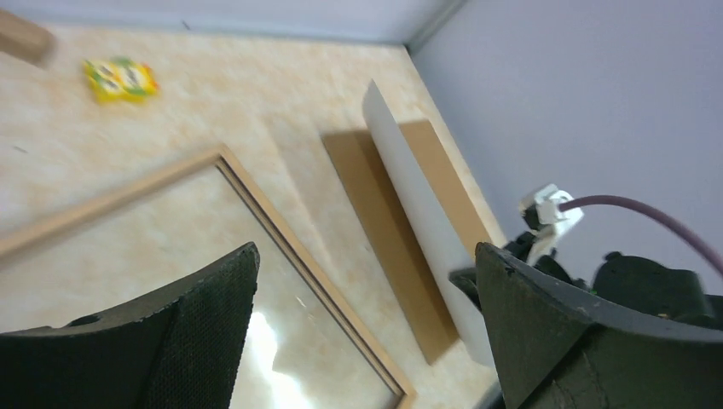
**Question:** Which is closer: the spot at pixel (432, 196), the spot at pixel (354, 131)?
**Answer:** the spot at pixel (432, 196)

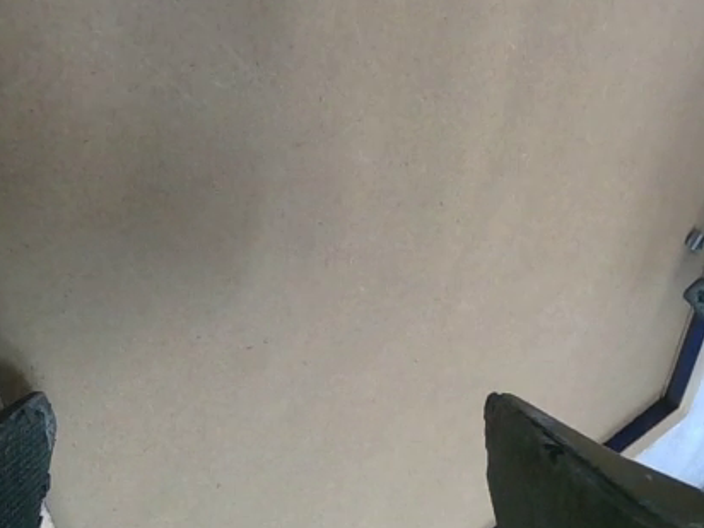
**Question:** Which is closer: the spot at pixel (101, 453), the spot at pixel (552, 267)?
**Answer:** the spot at pixel (101, 453)

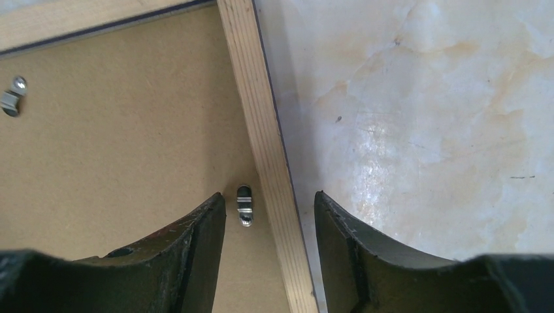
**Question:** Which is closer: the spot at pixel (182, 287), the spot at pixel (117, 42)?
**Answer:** the spot at pixel (182, 287)

